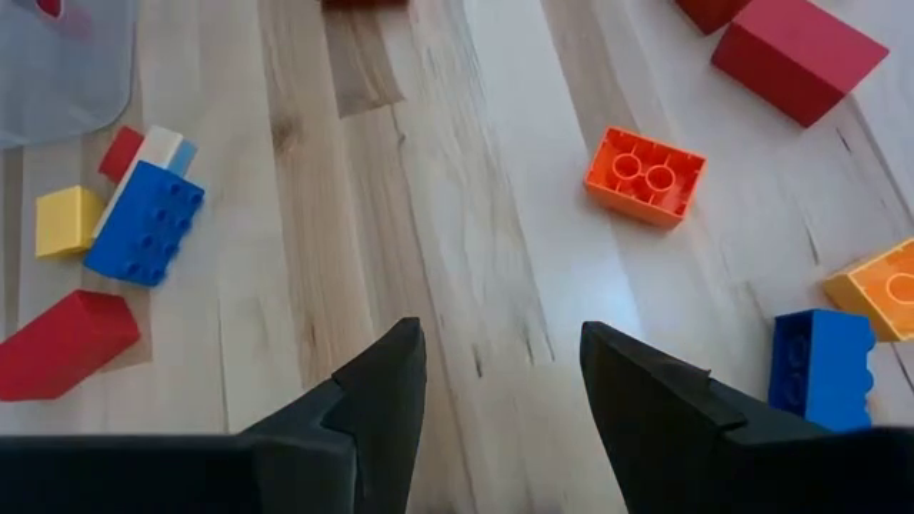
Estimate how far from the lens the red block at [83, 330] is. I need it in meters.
0.240m.
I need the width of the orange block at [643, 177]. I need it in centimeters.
4.8cm.
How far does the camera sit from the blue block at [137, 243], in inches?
9.8in.
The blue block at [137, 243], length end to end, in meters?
0.063m.
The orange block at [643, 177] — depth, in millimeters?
218mm.
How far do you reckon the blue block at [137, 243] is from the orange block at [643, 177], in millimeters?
263mm.
